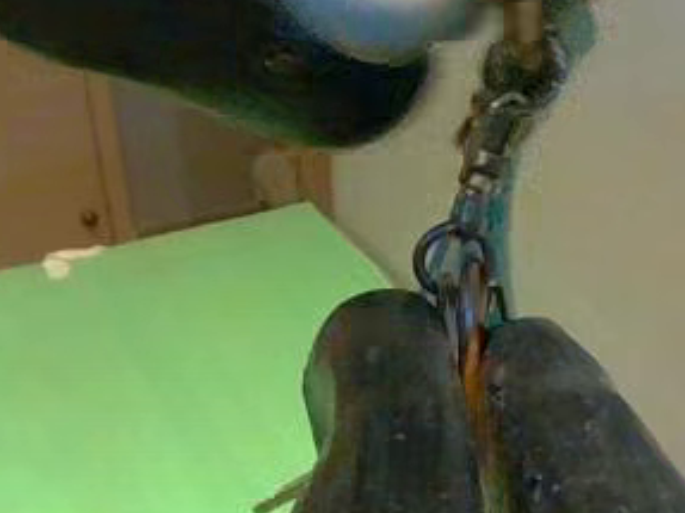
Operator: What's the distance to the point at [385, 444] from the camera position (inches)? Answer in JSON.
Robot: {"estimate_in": 2.7}
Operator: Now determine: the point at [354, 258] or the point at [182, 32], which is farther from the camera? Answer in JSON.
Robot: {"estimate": "point at [354, 258]"}
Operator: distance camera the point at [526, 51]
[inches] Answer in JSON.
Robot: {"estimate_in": 3.7}
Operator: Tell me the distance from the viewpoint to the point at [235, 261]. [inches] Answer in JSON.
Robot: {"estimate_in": 33.3}
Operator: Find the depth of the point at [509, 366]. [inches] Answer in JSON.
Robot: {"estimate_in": 3.3}
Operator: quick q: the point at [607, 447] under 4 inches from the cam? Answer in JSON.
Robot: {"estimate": true}
